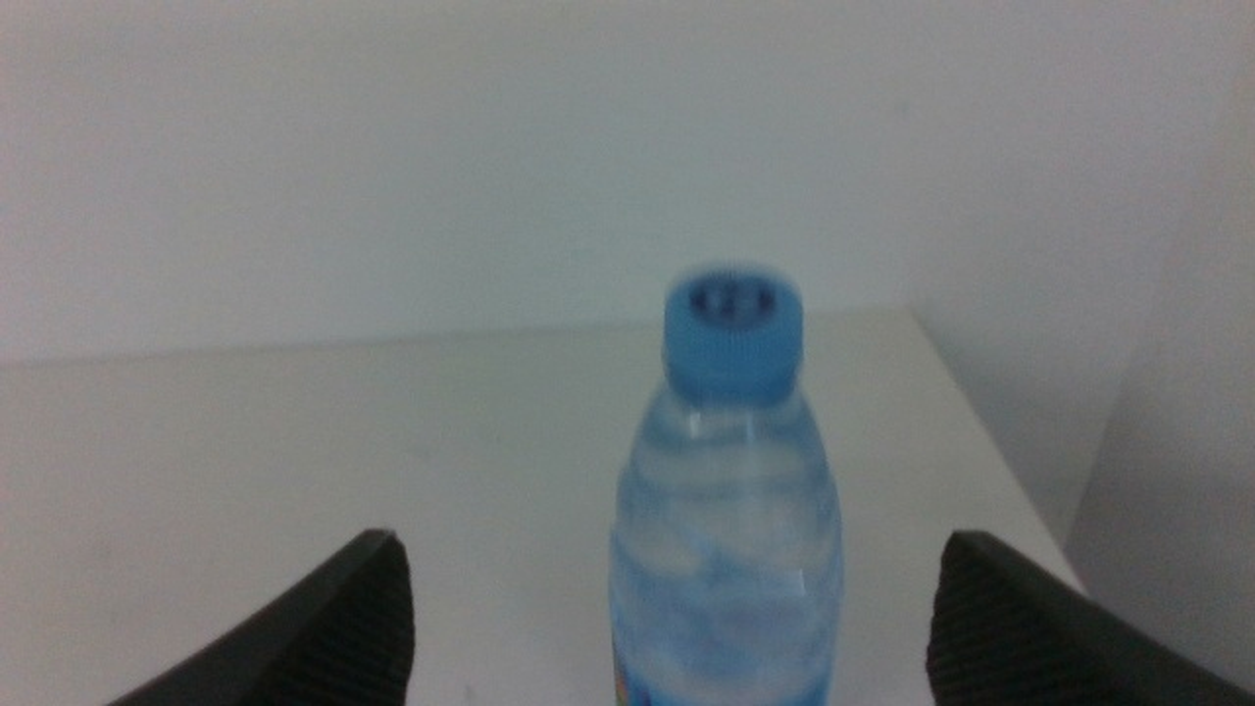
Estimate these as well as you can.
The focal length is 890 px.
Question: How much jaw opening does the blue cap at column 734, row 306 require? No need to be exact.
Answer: Around 3 centimetres across.

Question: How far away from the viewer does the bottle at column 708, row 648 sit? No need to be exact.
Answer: Close to 23 centimetres.

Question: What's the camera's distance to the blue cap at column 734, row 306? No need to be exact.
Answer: The blue cap at column 734, row 306 sits about 21 centimetres away.

